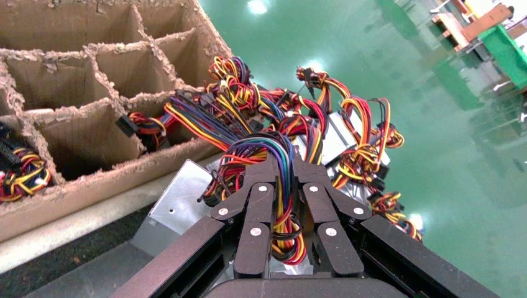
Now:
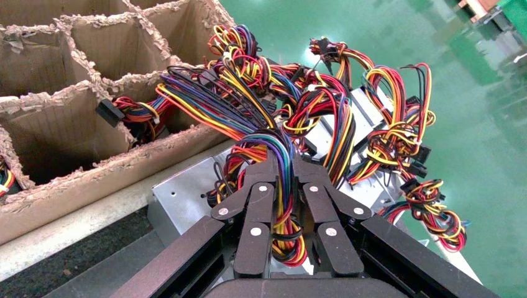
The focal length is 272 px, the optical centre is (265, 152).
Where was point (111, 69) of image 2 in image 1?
[125, 88]
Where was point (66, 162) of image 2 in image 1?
[81, 164]
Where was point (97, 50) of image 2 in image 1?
[115, 72]
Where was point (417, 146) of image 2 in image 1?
[377, 165]
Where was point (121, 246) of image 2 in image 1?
[123, 240]
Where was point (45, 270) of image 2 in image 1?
[58, 257]
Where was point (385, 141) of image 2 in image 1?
[353, 159]
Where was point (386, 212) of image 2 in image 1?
hidden
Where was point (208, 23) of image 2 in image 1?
[209, 51]
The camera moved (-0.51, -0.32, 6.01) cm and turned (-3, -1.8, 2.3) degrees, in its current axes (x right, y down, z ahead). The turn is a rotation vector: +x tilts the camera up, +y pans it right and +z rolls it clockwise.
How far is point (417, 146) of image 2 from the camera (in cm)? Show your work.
Same point in image 1: (377, 165)
Lens distortion: small
Corrected for the turn = (377, 165) rotated by (3, 1.8, -2.3) degrees = (387, 146)
Shift in x = 387 − 417 = -30 px
Pixels from centre = 387 − 265 = 122 px
Depth = (focal length × move right − pixels from centre × move ahead) / shift = (272 × (-0.51) − 122 × 6.01) / (-30) = (-138.72 − 733.22) / (-30) = -871.94 / (-30) = 29.1 cm
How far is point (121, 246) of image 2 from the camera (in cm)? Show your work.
Same point in image 1: (123, 240)
Lens distortion: small
Corrected for the turn = (123, 240) rotated by (3, 1.8, -2.3) degrees = (139, 229)
Shift in x = 139 − 121 = 18 px
Pixels from centre = 139 − 265 = -126 px
Depth = (focal length × move right − pixels from centre × move ahead) / shift = (272 × (-0.51) − (-126) × 6.01) / 18 = (-138.72 − (-757.26)) / 18 = 618.54 / 18 = 34.4 cm
